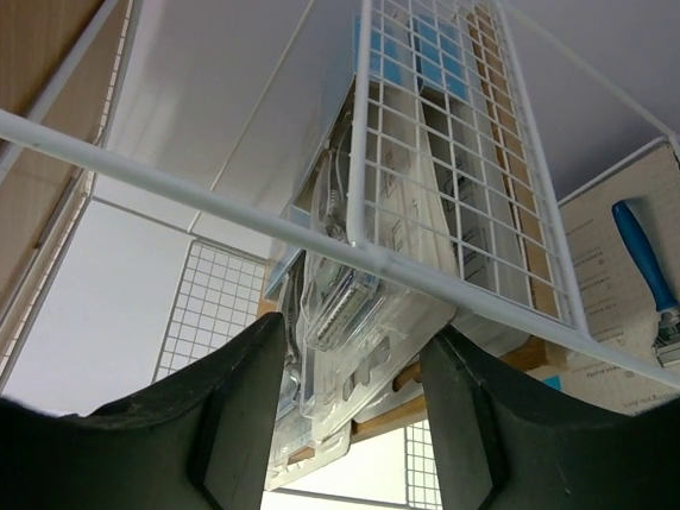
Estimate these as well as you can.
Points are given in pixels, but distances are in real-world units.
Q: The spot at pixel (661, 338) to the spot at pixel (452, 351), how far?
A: Looks like 8.9 inches.
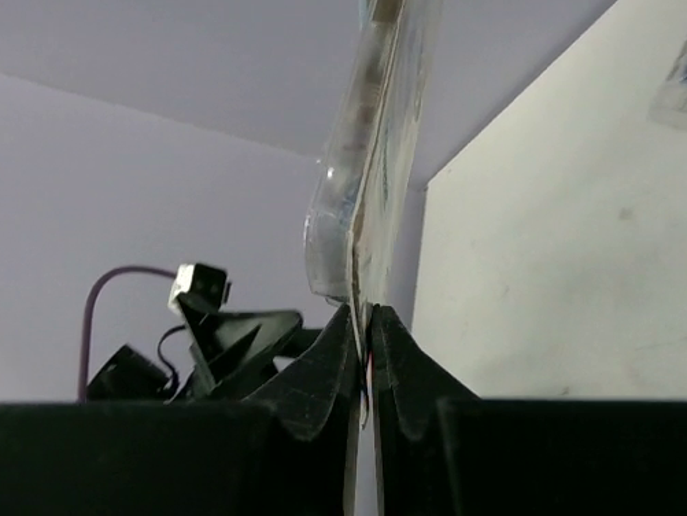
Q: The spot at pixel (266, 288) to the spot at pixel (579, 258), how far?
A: Looks like 20.6 inches.
